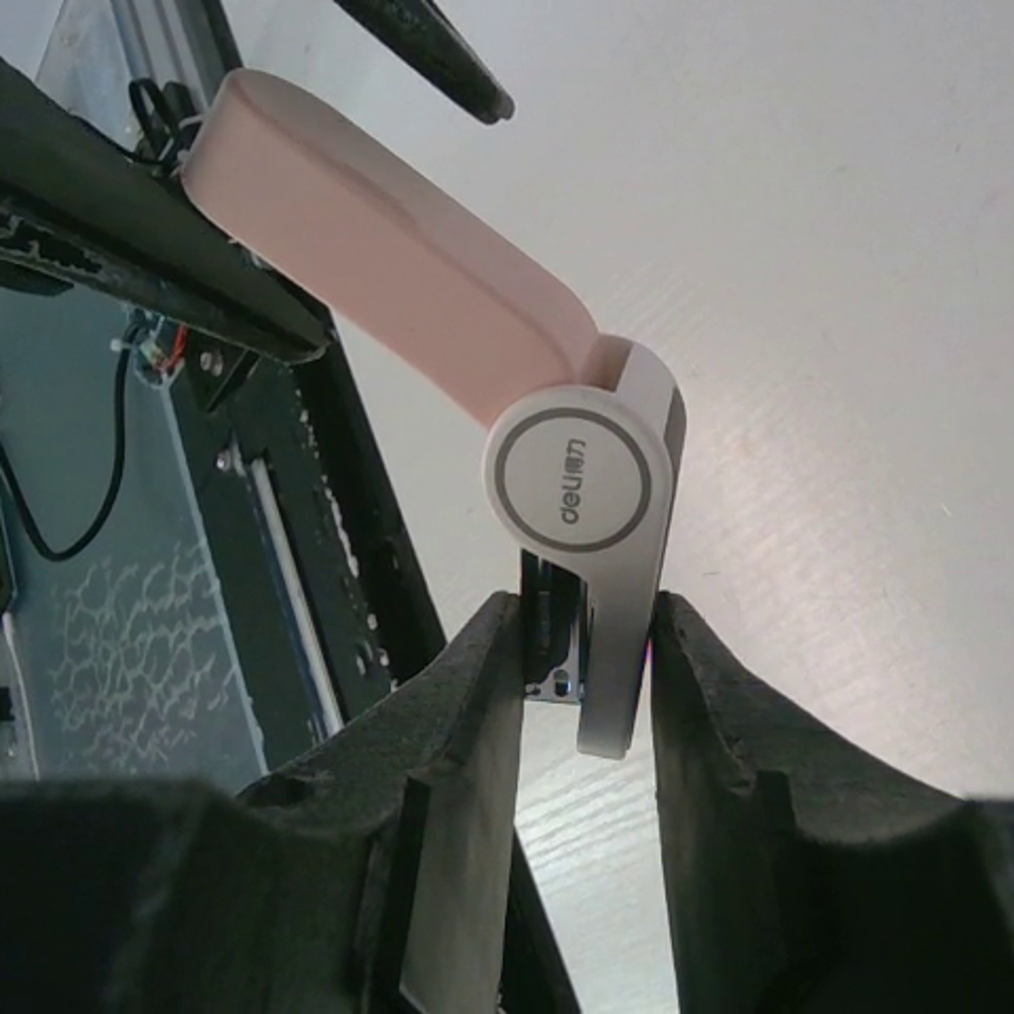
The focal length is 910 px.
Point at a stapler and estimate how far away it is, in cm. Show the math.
Location: (301, 184)
Opposite edges: (293, 85), (651, 608)
Size in the image = √((651 − 293)² + (608 − 85)²) = 634 px
Physical size ≈ 8.2 cm
Distance from the camera = focal length × physical size ÷ size in the image = 910 × 8.2 ÷ 634 = 11.8 cm
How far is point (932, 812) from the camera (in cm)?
6.6
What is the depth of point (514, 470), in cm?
11.9
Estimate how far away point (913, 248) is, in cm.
24.3
